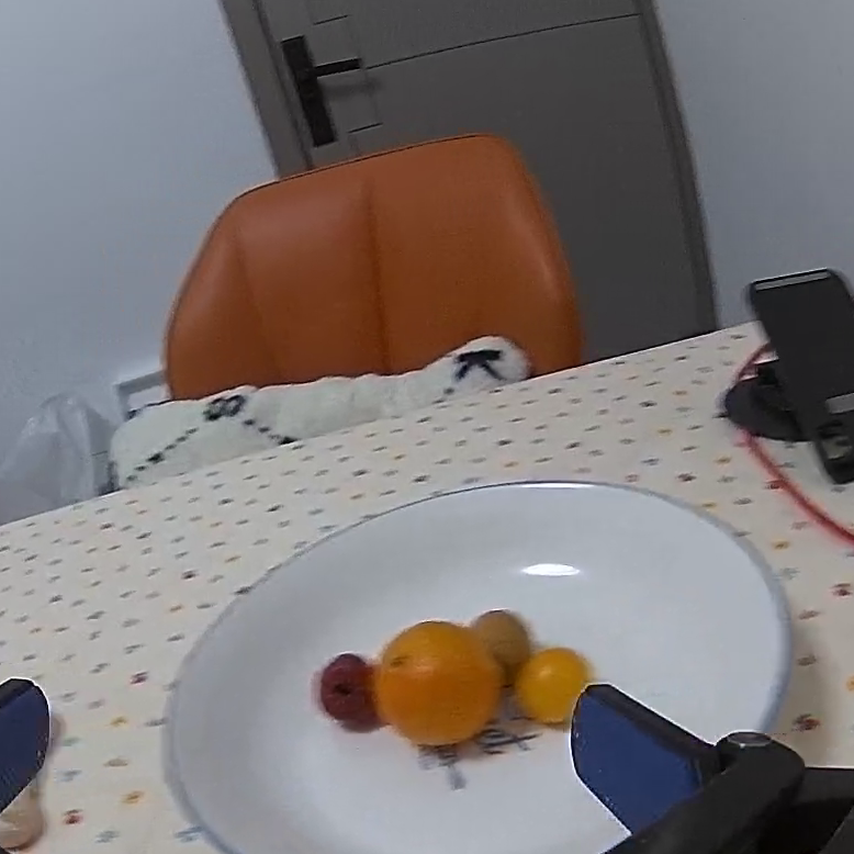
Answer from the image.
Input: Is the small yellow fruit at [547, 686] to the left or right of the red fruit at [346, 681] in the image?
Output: Right.
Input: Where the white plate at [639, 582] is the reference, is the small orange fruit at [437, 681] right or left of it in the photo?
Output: Left.
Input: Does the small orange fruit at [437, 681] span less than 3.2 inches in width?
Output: Yep.
